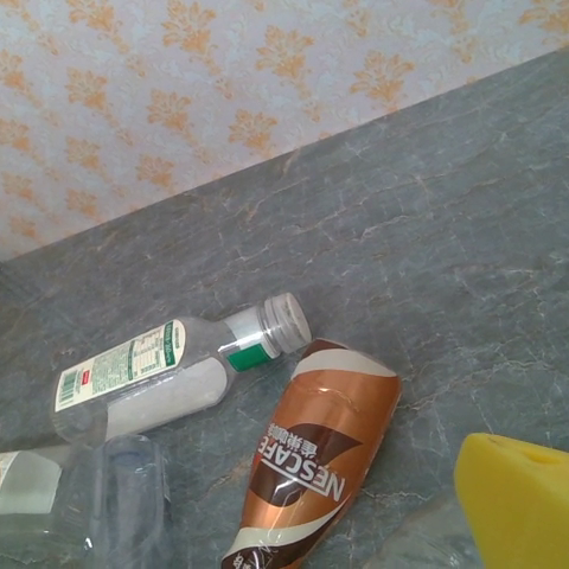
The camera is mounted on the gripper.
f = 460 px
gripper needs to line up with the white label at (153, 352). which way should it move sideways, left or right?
left
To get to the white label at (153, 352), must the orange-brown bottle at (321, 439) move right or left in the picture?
left
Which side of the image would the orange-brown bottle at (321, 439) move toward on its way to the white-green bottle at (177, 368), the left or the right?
left
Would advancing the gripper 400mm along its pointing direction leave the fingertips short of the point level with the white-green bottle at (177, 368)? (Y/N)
N
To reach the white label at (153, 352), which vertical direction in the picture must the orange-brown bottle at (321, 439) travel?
up
